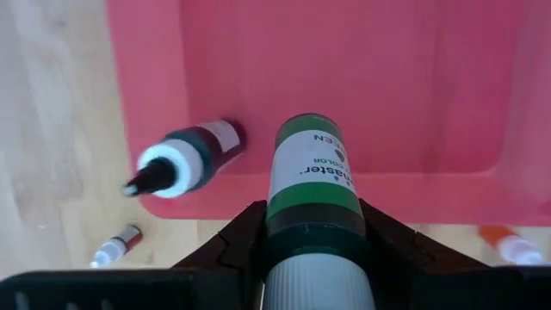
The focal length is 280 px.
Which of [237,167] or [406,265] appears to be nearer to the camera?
[406,265]

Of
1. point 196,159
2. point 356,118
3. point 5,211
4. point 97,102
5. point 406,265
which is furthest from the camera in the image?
point 5,211

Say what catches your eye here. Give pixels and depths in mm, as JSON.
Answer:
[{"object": "green food coloring bottle", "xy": [312, 176], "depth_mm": 89}, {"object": "white cap", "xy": [319, 288], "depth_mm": 64}]

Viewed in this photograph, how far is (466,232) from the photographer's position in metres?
0.22

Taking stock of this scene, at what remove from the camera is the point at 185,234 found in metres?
0.26

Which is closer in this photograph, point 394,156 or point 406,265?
point 406,265

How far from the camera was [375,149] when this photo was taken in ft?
0.69

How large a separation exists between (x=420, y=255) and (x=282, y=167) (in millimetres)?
52

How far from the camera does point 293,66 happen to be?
0.670 feet

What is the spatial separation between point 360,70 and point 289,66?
0.05m

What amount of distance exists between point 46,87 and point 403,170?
0.31m

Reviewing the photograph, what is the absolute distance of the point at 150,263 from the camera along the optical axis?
27.3cm

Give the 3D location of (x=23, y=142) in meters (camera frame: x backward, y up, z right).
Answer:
(-0.259, 0.014, -0.239)

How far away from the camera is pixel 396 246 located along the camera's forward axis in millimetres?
67

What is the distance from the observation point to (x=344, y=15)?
0.19 metres

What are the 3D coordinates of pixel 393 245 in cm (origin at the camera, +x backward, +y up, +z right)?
(-6.8, -2.2, 2.8)

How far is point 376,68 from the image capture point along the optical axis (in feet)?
0.64

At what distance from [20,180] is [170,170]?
231mm
